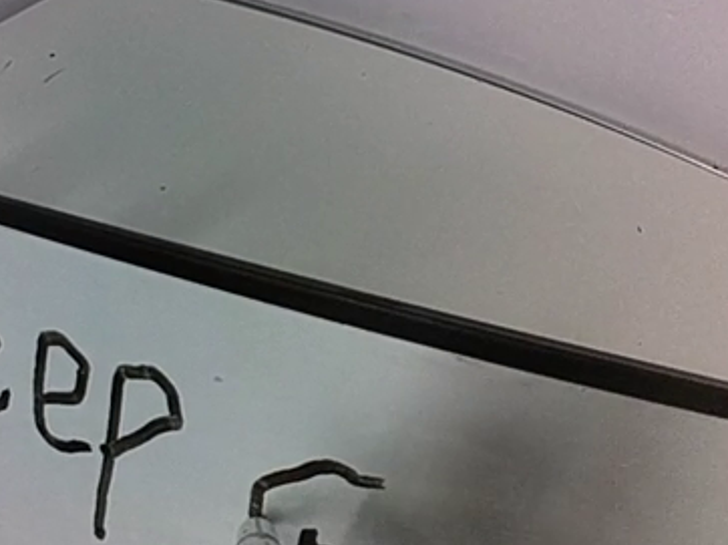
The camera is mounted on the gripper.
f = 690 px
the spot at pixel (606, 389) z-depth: 11.7 cm
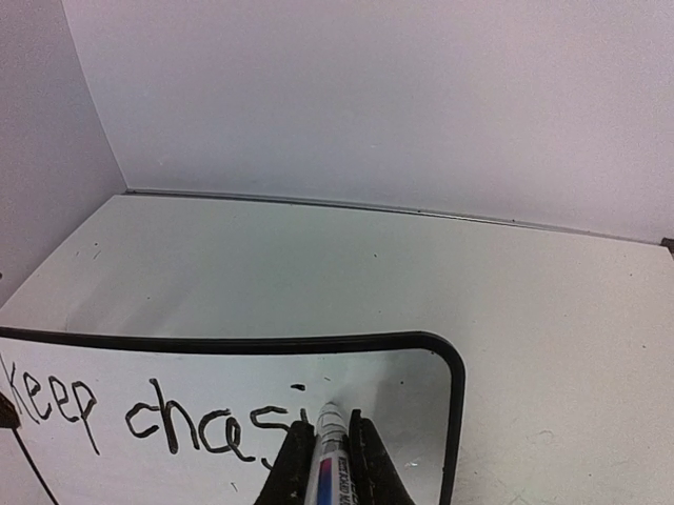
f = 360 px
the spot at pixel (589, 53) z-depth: 32.8 cm
